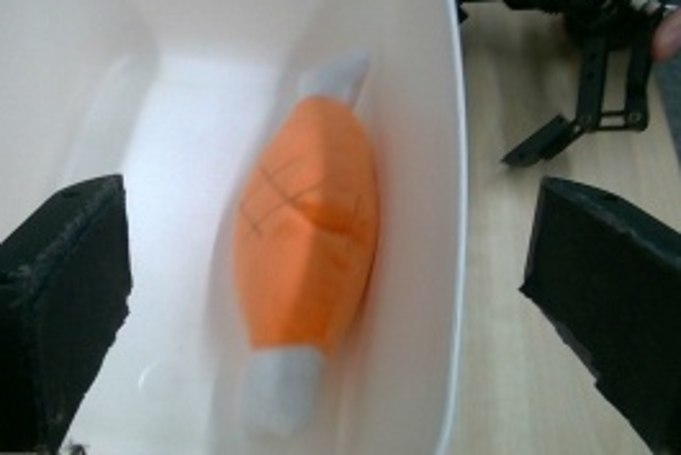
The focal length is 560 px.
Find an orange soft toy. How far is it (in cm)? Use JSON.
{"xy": [309, 201], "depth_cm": 23.3}
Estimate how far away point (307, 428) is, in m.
0.25
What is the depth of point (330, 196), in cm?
23.2
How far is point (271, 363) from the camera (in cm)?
22.6
